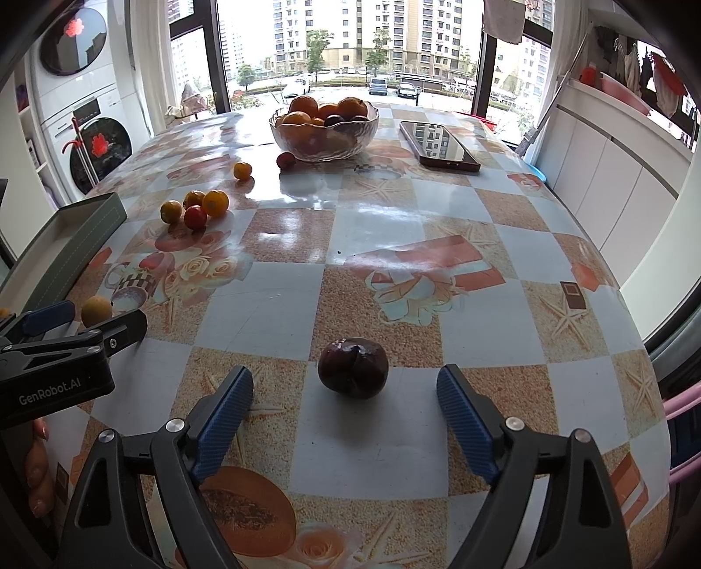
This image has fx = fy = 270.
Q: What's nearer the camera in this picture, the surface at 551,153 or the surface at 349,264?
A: the surface at 349,264
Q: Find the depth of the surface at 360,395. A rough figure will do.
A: 4 inches
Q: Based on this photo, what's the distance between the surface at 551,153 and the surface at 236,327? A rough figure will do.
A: 77 inches
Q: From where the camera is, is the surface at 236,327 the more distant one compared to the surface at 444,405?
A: yes
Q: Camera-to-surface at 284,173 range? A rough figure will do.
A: 10 inches
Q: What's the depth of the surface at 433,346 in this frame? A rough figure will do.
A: 5 inches
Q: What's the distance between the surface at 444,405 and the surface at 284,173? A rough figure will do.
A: 10 inches
